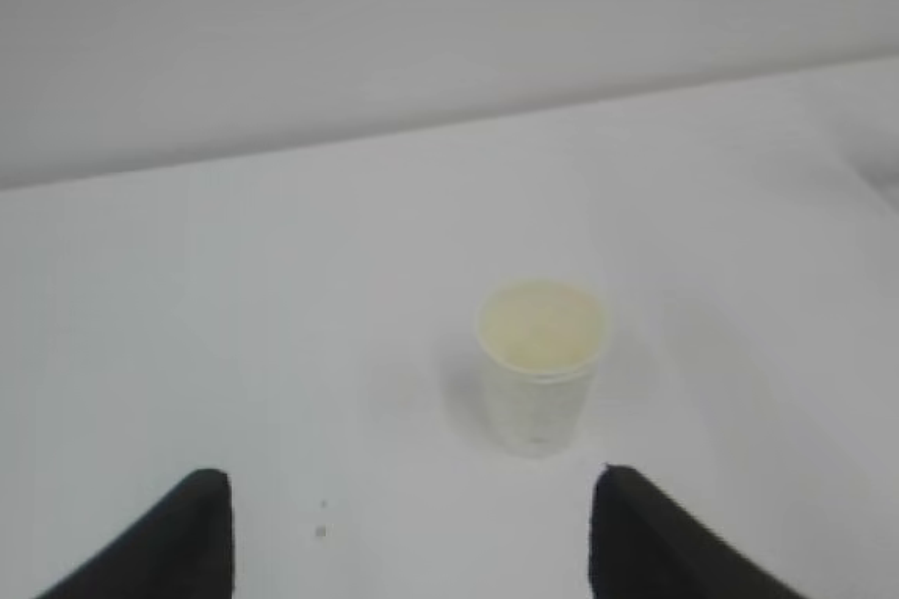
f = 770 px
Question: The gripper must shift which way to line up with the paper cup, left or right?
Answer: right

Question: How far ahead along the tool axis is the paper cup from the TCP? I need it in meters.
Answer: 0.326

